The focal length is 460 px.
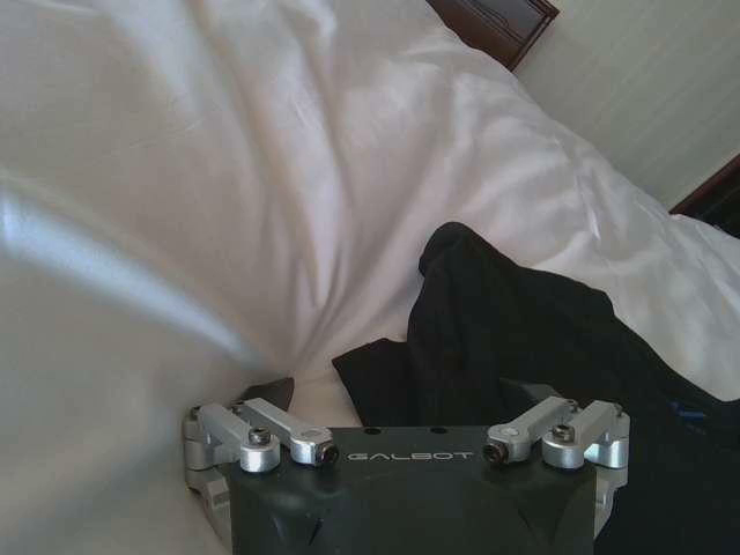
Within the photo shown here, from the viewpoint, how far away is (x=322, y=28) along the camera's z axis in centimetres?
44.4

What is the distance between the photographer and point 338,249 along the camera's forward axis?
0.231 m

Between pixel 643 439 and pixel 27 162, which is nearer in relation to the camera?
pixel 27 162

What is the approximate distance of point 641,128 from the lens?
2999mm

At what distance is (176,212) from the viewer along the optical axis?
15.1 centimetres

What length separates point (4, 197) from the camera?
0.103 m

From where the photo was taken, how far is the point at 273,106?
0.263 meters

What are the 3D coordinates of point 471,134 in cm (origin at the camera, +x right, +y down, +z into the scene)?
(11.4, -17.3, 52.6)

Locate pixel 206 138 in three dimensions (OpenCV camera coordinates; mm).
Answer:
(-70, -62, 192)

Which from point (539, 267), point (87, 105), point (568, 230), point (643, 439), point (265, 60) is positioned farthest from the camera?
point (568, 230)

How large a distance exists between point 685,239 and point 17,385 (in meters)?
1.182

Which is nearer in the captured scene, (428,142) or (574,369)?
(574,369)

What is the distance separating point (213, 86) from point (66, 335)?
0.157 meters

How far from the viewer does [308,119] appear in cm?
28.1

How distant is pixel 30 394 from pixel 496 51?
2.824 metres

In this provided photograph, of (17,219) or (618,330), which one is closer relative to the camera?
(17,219)

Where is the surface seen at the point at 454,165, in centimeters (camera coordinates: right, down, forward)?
(7.4, -10.6, 41.0)

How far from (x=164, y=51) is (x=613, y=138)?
344.0 centimetres

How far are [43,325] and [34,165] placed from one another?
0.042 metres

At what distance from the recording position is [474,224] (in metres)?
0.358

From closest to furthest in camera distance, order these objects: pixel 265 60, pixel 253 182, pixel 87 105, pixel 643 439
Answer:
pixel 87 105 < pixel 253 182 < pixel 643 439 < pixel 265 60

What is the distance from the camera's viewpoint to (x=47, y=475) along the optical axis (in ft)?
0.308

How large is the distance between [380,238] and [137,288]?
16.4 cm
